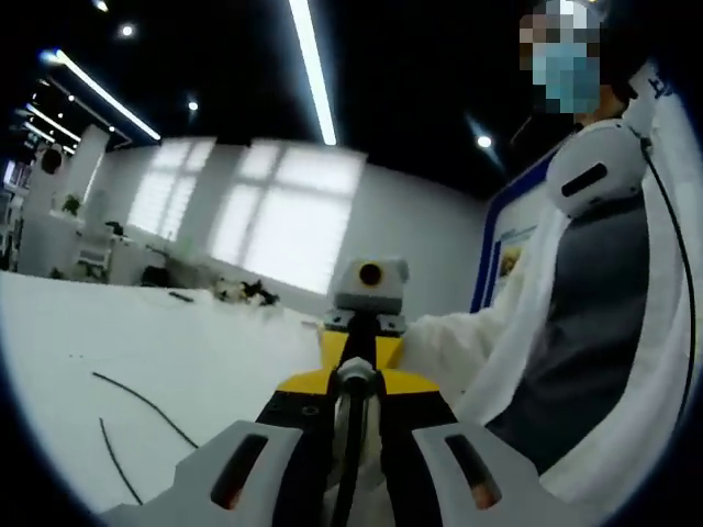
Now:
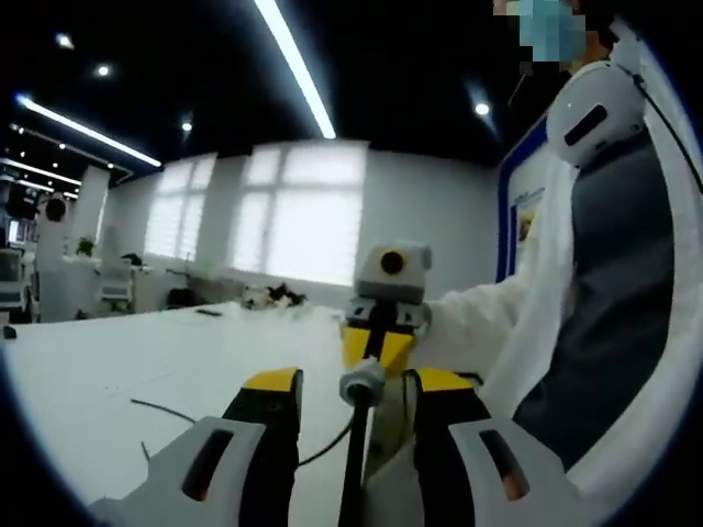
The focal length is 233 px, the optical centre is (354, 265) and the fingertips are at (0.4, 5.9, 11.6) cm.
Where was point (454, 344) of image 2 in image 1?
[427, 365]
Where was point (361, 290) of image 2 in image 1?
[339, 302]
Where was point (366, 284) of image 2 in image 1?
[344, 296]
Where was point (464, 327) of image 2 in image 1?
[437, 351]
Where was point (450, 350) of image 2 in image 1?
[423, 370]
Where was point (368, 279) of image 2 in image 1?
[346, 290]
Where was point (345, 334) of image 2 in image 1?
[323, 338]
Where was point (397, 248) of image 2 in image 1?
[376, 261]
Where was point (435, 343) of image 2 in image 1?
[409, 361]
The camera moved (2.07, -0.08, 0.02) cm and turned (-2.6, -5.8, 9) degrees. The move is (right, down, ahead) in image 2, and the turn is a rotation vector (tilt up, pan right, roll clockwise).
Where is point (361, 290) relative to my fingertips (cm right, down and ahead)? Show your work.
In image 1: (339, 302)
Lens distortion: small
Corrected for the turn = (339, 302) rotated by (2.6, 5.8, -9) degrees = (368, 291)
Disparity in x = 368 - 361 = 7 px, too small to triangulate
Depth ~ 25.6 cm
Right of the camera = (x - centre x) * depth / focal length = (361 - 354) * 25.6 / 233 = 0.8 cm
Down from the camera = (y - centre y) * depth / focal length = (290 - 265) * 25.6 / 233 = 2.7 cm
From the fingertips = (right, down, depth) - fingertips = (0.8, 2.7, 25.6) - (0.4, 5.9, 11.6) = (0.4, -3.2, 14.0) cm
Between the fingers? no
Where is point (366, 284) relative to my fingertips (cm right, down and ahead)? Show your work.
In image 1: (344, 296)
Lens distortion: small
Corrected for the turn = (344, 296) rotated by (2.6, 5.8, -9) degrees = (372, 285)
Disparity in x = 372 - 366 = 6 px, too small to triangulate
Depth ~ 25.4 cm
Right of the camera = (x - centre x) * depth / focal length = (366 - 354) * 25.4 / 233 = 1.3 cm
Down from the camera = (y - centre y) * depth / focal length = (284 - 265) * 25.4 / 233 = 2.1 cm
From the fingertips = (right, down, depth) - fingertips = (1.3, 2.1, 25.4) - (0.4, 5.9, 11.6) = (0.9, -3.8, 13.8) cm
Between the fingers? no
